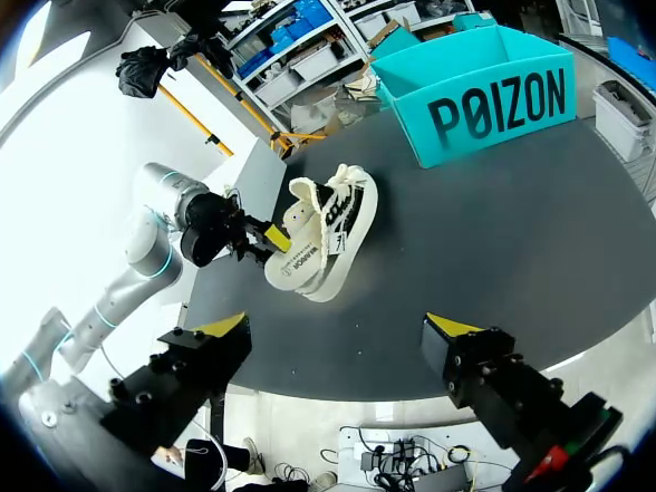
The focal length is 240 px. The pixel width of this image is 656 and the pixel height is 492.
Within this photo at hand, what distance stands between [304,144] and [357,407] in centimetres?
231.6

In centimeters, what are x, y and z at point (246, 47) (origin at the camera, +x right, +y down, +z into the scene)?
(-103.4, -238.5, 195.0)

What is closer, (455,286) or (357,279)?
(455,286)

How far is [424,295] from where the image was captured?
29.5cm

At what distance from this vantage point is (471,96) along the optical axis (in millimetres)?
258

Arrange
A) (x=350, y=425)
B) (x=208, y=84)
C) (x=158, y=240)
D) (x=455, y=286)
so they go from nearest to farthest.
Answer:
(x=455, y=286) → (x=158, y=240) → (x=350, y=425) → (x=208, y=84)

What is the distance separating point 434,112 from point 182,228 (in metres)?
0.461

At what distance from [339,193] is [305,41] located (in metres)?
2.282

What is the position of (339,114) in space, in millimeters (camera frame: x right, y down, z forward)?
(97, -1188, 1883)

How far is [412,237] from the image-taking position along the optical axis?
13.74 inches

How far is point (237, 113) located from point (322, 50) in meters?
1.036

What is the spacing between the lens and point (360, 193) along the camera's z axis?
1.317 ft

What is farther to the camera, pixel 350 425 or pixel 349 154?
pixel 350 425

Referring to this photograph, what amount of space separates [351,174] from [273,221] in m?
0.272

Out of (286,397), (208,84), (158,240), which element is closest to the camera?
(158,240)

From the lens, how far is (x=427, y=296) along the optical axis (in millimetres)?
291

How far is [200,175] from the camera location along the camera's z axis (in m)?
1.670

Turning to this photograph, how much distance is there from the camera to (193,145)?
1.606 metres

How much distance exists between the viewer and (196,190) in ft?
1.152

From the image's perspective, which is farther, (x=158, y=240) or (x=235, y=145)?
(x=235, y=145)

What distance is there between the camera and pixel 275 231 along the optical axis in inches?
12.78

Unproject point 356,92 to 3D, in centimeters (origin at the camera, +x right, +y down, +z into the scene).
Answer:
(22.1, -124.8, 160.1)

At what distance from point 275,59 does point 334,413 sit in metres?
2.669
